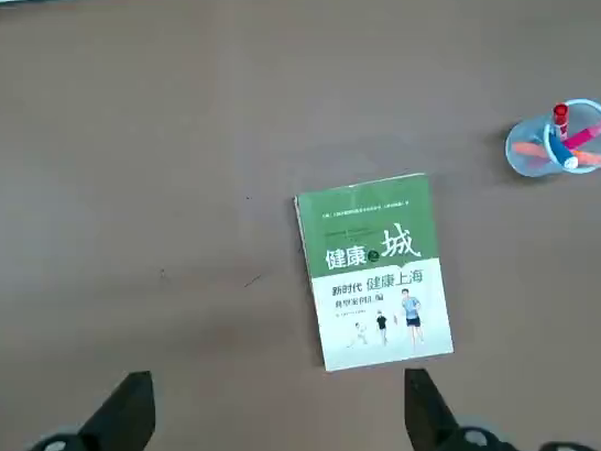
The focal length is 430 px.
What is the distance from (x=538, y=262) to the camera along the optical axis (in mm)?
610

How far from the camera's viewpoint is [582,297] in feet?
2.009

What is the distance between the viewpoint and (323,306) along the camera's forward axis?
0.563 metres

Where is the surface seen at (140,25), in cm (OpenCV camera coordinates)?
(-22.3, -27.8, 59.1)

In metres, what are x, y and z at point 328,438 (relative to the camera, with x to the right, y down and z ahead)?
(0.040, 0.304, 0.606)

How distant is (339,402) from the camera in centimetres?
60.5

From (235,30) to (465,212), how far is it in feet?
1.363

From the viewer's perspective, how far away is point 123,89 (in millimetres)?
592

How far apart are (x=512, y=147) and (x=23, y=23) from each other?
70.1 cm

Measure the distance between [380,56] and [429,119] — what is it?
11.3 cm

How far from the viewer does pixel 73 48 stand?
0.589m

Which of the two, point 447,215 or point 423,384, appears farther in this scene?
point 447,215

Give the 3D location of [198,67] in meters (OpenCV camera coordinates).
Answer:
(-0.142, -0.221, 0.594)

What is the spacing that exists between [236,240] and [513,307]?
1.345ft

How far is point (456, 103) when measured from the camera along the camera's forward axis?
0.603 meters

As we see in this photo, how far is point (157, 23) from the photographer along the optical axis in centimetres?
59.1

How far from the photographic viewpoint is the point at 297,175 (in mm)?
599

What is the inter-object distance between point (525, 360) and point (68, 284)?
66.0 centimetres

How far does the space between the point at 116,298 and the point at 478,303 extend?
513 mm

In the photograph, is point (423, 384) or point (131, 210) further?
point (131, 210)
